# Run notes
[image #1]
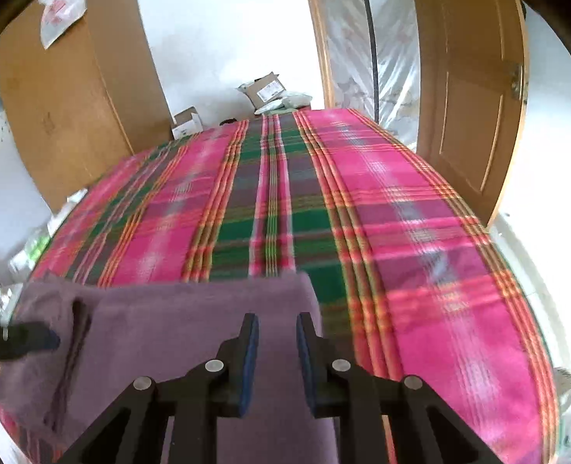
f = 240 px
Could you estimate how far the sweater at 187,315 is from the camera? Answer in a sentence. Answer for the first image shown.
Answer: The scene depth at the sweater at 187,315 is 0.146 m.
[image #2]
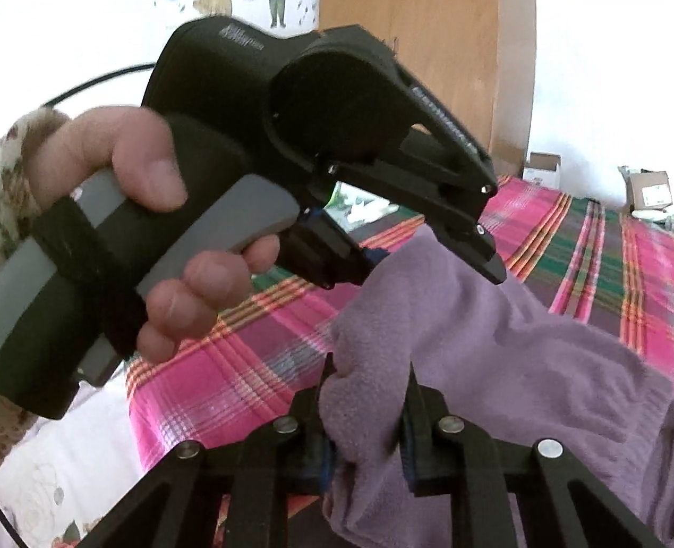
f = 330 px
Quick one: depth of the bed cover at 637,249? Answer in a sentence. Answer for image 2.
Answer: The scene depth at the bed cover at 637,249 is 0.321 m.
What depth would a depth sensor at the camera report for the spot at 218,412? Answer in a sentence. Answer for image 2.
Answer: The scene depth at the spot at 218,412 is 0.167 m.
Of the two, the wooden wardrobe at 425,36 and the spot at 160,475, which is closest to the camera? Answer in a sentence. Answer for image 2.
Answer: Between the wooden wardrobe at 425,36 and the spot at 160,475, the one that comes first in depth is the spot at 160,475.
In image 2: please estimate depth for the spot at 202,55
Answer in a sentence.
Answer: The spot at 202,55 sits 0.067 m from the camera.
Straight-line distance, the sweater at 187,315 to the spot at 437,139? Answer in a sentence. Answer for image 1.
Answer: The estimated distance from the spot at 437,139 to the sweater at 187,315 is 1.874 m.
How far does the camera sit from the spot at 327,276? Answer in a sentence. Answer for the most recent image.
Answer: The z-distance from the camera to the spot at 327,276 is 0.171 m.
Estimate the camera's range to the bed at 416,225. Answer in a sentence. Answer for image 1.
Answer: The estimated depth of the bed at 416,225 from the camera is 0.213 m.
